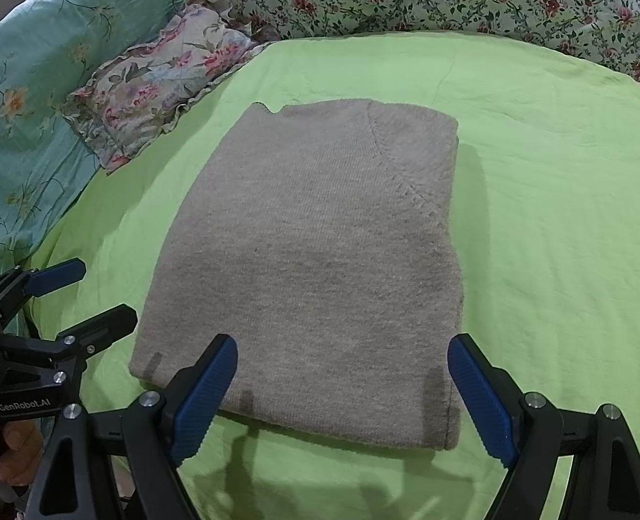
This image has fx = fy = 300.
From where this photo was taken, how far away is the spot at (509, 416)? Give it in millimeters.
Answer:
Close to 61 mm.
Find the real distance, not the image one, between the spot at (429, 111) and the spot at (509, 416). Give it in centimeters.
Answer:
I'd say 26.9 cm.
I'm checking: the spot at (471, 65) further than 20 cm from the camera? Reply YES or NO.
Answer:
YES
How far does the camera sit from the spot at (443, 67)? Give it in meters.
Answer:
Roughly 0.327 m from the viewpoint.
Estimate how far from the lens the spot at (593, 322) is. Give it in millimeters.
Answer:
Close to 145 mm.
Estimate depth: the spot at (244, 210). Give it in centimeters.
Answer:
21.1 cm, roughly.
